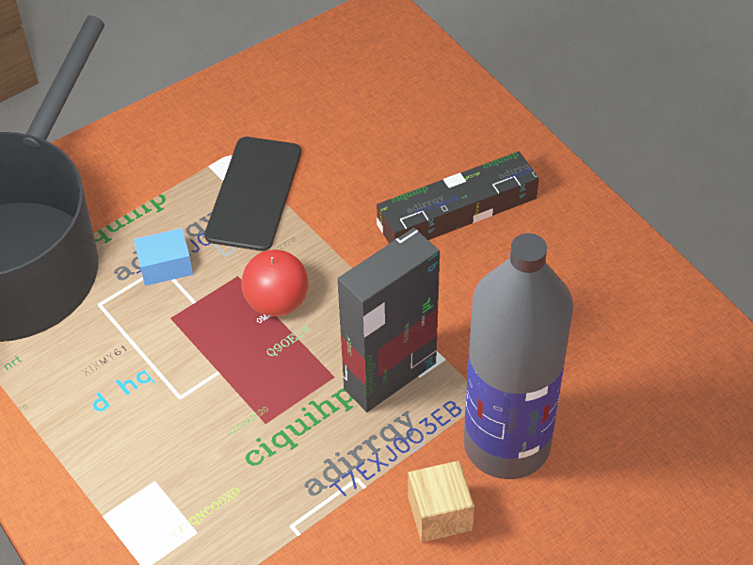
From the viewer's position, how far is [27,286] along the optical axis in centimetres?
146.2

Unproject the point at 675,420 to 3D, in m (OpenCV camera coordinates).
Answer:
(0.303, 0.140, 1.451)

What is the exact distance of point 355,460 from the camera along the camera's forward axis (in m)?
1.427

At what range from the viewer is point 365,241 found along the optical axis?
159.8 cm

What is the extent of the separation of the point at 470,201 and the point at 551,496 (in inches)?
13.99

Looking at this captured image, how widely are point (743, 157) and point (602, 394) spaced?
1.333 metres

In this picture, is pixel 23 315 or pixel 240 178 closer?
pixel 23 315

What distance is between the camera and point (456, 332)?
1521mm

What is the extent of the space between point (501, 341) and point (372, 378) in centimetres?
22.1

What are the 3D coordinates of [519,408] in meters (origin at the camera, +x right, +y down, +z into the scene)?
(0.130, 0.115, 1.309)

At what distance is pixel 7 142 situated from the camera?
1.558 metres

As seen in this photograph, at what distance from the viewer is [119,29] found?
2.912 m

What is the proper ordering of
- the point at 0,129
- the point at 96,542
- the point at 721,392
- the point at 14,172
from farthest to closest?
the point at 0,129
the point at 14,172
the point at 721,392
the point at 96,542

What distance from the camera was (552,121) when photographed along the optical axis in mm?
2739

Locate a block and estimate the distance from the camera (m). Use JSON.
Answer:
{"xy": [440, 501], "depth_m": 1.342}

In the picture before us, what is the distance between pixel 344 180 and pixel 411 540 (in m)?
0.466

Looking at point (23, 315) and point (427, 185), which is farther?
point (427, 185)

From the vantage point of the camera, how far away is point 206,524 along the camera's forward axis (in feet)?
4.552
